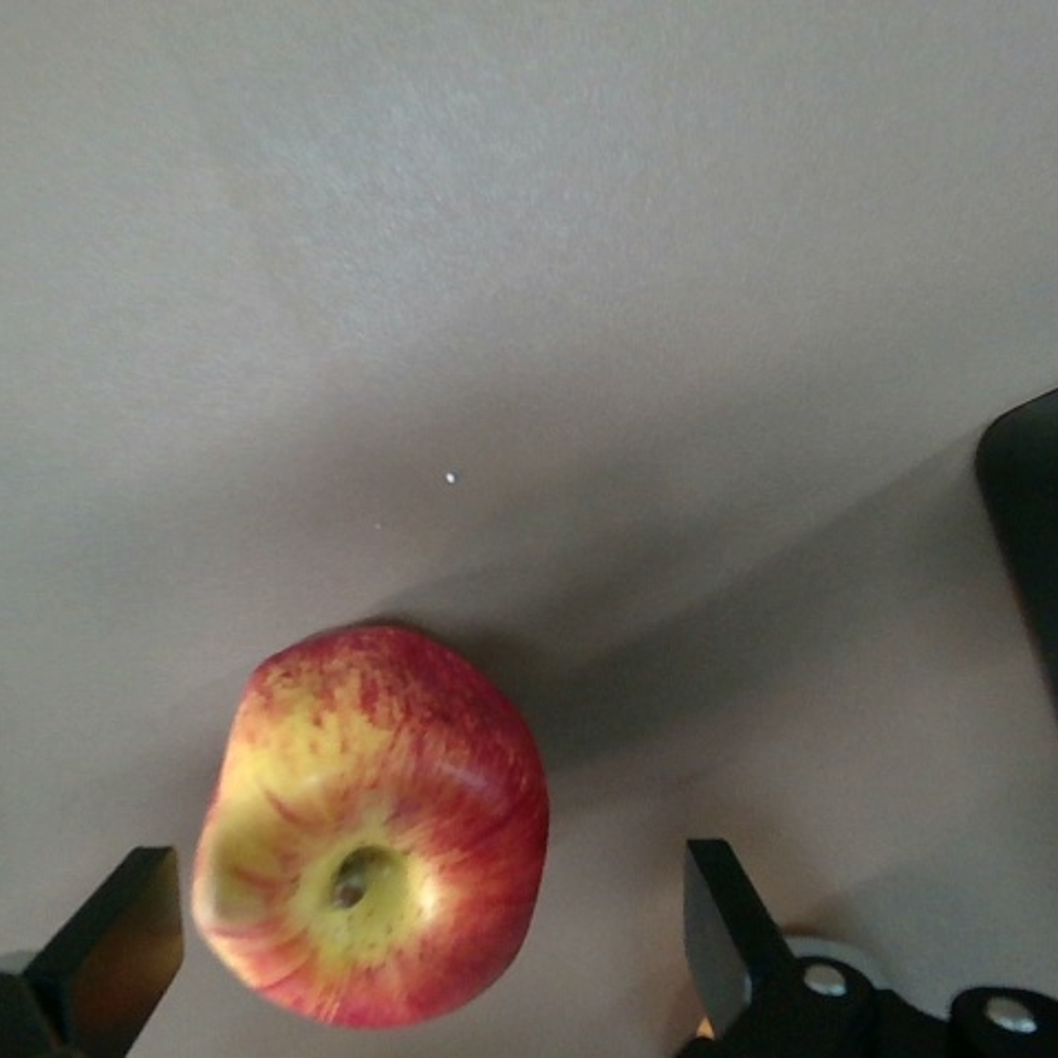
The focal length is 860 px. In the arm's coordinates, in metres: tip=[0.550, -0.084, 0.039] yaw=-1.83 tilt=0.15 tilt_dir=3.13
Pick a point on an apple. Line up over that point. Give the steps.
Apple: pixel (371, 827)
Going straight down, the gripper lands at: (438, 861)
Error right in the image: about -0.011 m
Error up in the image: about 0.017 m
Image right, in the arm's axes = (cos(yaw), sin(yaw)) = (cos(-1.83), sin(-1.83)) = (-0.256, -0.967)
Image up, in the arm's axes = (-sin(yaw), cos(yaw)) = (0.967, -0.256)
Move = error right * image right + error up * image up = -0.011 * (-0.256, -0.967) + 0.017 * (0.967, -0.256) = (0.019, 0.006) m
New position = tip + move = (0.550, -0.084) + (0.019, 0.006) = (0.569, -0.078) m
Length of the move = sqrt(0.019^2 + 0.006^2) = 0.01992 m
Lined up already (within 0.02 m)? 0.01992 < 0.02, so yes
